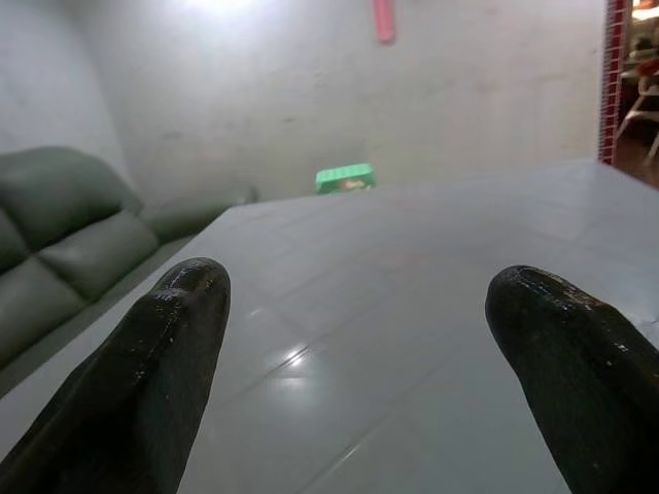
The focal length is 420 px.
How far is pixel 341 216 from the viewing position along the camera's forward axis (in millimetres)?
831

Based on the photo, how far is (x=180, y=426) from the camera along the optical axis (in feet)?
0.235

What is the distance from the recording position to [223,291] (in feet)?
0.332

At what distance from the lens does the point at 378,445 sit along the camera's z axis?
26.3 cm

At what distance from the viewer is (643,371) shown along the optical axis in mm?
62

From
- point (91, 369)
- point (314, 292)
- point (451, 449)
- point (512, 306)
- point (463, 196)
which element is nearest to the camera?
point (91, 369)

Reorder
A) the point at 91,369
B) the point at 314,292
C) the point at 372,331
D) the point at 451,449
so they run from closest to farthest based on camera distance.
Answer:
the point at 91,369 < the point at 451,449 < the point at 372,331 < the point at 314,292

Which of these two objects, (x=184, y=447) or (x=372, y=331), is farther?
(x=372, y=331)

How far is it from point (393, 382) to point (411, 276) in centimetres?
17.9

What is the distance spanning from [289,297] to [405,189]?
492 mm

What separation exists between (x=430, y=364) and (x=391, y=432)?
7.2 centimetres

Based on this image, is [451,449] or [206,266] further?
[451,449]

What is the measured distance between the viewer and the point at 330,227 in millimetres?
789

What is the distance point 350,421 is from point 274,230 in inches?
22.41

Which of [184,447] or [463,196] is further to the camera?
[463,196]

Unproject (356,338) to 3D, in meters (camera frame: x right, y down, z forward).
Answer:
(0.024, 0.081, 0.377)

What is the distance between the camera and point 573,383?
72 mm

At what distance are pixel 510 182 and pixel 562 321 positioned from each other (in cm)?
86.2

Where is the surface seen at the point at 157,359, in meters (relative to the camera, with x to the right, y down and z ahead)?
(-0.027, 0.017, 0.064)

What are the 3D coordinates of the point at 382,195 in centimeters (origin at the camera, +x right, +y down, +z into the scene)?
(11.0, -11.2, 88.5)

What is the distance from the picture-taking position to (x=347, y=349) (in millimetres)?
362

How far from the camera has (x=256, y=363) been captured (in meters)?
0.367

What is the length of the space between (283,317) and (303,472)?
0.198m
